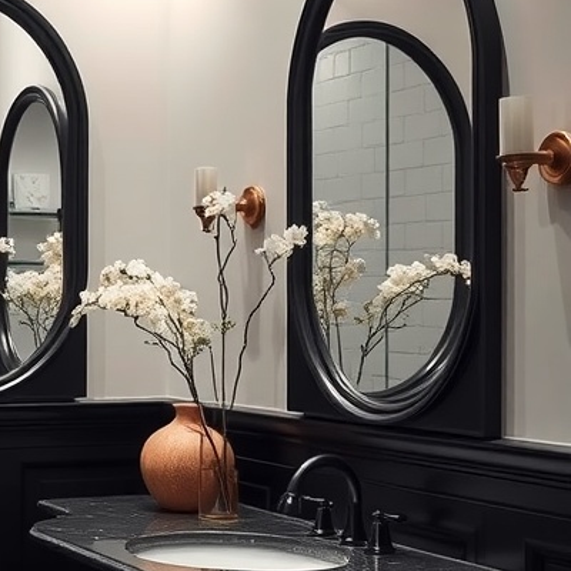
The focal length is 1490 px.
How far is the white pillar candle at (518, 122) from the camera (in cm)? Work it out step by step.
Opposite edges: (515, 96), (517, 154)
Actual size: about 9.5 cm
Apparent size = sqrt((517 - 515)^2 + (154 - 96)^2) = 58 px
Depth = focal length * actual size / apparent size = 1490 * 9.5 / 58 = 244.1 cm
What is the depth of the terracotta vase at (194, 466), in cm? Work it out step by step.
Opposite edges: (187, 403), (187, 514)
Actual size: about 23.8 cm
Apparent size = 514 - 403 = 111 px
Depth = focal length * actual size / apparent size = 1490 * 23.8 / 111 = 319.5 cm
